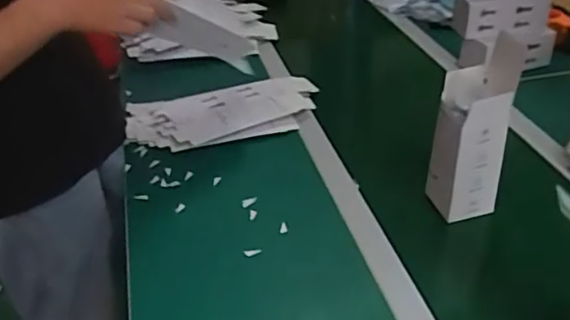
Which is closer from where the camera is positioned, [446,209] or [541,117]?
[446,209]

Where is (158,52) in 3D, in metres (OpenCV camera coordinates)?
(-0.258, -0.219, 1.168)

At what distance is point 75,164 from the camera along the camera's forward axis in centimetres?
77.5

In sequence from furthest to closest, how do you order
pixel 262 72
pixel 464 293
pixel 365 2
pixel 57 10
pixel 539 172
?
pixel 365 2 → pixel 262 72 → pixel 539 172 → pixel 464 293 → pixel 57 10

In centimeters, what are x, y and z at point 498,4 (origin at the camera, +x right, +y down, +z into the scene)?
(41.7, -30.3, 111.2)

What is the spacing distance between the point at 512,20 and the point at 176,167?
72.3cm

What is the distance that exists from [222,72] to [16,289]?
1.735 ft

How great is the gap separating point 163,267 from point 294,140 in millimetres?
300

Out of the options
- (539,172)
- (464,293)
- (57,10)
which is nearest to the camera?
(57,10)

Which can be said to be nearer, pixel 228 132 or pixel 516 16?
pixel 228 132

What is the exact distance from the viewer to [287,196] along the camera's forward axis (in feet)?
2.729

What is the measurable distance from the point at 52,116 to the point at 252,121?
1.079 feet

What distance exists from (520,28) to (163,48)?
2.372ft

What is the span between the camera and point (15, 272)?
0.898 metres

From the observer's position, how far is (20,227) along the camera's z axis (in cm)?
81.5

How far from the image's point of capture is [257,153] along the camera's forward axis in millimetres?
931

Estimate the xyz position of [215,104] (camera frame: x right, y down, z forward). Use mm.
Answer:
(-123, -98, 1010)

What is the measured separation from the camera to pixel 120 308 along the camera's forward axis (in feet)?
3.257

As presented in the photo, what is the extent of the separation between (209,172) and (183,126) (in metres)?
0.112

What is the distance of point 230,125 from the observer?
3.119 ft

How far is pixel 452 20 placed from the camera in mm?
1337

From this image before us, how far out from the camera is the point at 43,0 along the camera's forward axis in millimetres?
697
